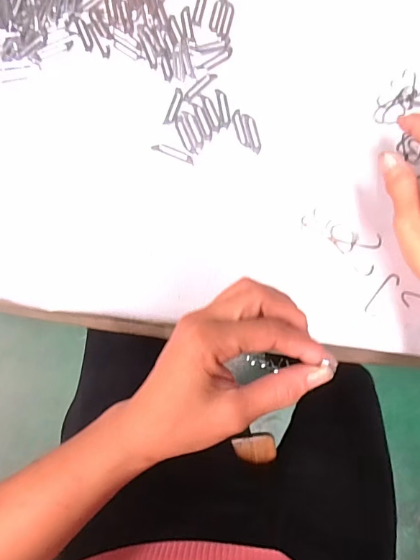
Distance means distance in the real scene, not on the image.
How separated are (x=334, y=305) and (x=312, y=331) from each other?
0.030 m

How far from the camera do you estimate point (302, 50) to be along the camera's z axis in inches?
15.24

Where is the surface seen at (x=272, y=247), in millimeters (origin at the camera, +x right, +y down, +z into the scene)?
(54, -28, 358)

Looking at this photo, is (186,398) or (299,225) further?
(299,225)

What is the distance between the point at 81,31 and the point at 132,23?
4.7 cm

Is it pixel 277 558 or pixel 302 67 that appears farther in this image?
pixel 302 67

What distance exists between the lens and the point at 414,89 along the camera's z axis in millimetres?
380

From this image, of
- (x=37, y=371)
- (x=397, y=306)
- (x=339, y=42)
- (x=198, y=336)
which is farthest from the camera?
(x=37, y=371)

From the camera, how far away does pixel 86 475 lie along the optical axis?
239mm

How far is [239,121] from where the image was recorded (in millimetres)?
371

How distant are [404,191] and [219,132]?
0.167 meters

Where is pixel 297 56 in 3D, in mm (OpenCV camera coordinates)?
(82, -209, 386)

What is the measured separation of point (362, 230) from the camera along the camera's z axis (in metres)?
0.360

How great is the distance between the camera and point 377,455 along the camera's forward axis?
1.643 feet

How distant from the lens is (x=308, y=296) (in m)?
0.350

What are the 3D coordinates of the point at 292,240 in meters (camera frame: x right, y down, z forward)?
(0.071, -0.035, 0.358)

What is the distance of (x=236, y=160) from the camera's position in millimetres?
369

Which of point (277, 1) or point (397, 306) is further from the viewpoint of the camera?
point (277, 1)

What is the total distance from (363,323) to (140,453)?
0.212 meters

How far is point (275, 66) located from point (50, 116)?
8.30 inches

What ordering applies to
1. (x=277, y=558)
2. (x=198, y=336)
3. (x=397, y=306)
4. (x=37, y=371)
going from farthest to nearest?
(x=37, y=371) > (x=397, y=306) > (x=277, y=558) > (x=198, y=336)

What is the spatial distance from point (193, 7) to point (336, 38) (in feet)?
0.453

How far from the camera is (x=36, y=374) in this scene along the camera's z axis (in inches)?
43.31
